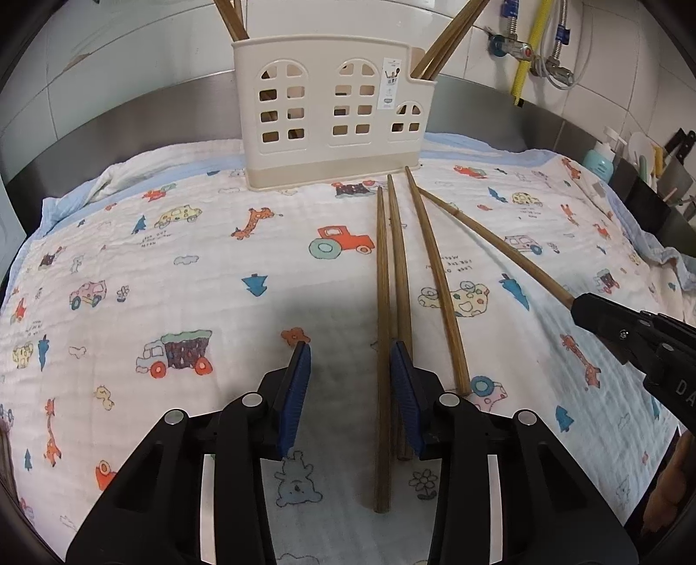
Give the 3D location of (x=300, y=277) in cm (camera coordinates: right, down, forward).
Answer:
(-3.1, -0.2, 16.6)

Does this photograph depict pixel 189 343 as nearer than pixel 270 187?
Yes

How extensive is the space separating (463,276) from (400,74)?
18.5cm

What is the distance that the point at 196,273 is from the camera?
161 mm

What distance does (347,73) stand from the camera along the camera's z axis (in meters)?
0.17

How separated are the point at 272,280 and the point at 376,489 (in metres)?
0.13

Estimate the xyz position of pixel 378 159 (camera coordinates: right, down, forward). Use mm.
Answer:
(28, -123, 251)

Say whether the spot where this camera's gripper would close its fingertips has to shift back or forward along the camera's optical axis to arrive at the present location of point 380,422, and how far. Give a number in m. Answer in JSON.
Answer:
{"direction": "back", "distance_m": 0.019}

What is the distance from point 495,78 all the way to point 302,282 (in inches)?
19.05

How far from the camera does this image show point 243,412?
70 millimetres

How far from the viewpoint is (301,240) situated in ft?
0.62

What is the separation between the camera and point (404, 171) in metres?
0.27

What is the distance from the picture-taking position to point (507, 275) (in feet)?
0.58

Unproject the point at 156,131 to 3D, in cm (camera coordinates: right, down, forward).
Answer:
(-25.0, -19.3, 23.5)

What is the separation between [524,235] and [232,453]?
0.895ft

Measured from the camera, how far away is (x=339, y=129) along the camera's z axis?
212mm

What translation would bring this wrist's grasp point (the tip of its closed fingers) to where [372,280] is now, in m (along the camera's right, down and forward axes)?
(0.013, -0.035, 0.037)

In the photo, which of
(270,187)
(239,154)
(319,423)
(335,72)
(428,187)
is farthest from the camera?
(239,154)

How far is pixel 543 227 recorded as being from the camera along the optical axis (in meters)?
0.23

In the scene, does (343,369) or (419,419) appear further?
(343,369)

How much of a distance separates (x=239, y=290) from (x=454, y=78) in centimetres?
41.1

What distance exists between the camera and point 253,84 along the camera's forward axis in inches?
6.11

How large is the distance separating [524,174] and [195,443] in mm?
465

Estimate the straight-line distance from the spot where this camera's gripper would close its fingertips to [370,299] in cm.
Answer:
3.8

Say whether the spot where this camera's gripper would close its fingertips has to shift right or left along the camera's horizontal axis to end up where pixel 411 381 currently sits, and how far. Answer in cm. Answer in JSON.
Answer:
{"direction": "right", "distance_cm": 2.2}

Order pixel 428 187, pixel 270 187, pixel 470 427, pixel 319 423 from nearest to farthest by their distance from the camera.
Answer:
pixel 470 427
pixel 319 423
pixel 270 187
pixel 428 187

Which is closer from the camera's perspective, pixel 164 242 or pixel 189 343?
pixel 189 343
